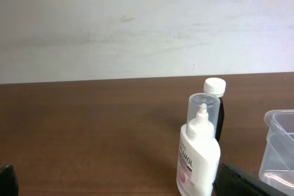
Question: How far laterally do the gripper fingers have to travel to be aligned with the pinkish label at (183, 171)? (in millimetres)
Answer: Right: 80 millimetres.

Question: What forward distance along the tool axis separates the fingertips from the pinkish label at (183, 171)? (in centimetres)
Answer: 11.7 centimetres.

